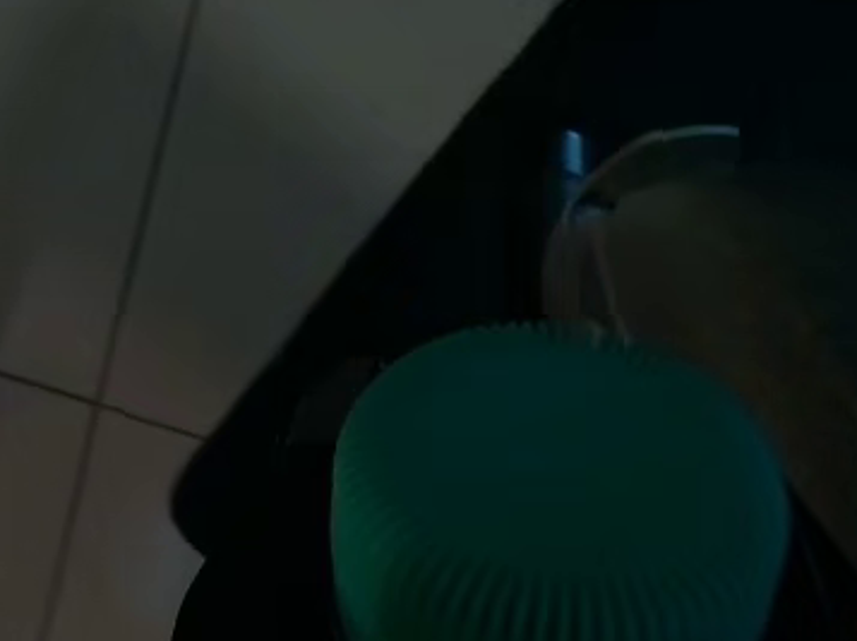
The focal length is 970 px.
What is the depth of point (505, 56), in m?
0.61
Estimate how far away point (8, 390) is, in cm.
69.1
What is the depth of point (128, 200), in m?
0.65
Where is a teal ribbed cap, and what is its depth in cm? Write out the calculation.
Pixel: (562, 510)
Opposite edges: (331, 516), (769, 604)
Span in the image = √((769 - 331)² + (604 - 516)²) = 447 px
Actual span ≈ 3.0 cm
Depth = focal length · actual span / span in the image = 970 · 3.0 / 447 = 6.5 cm
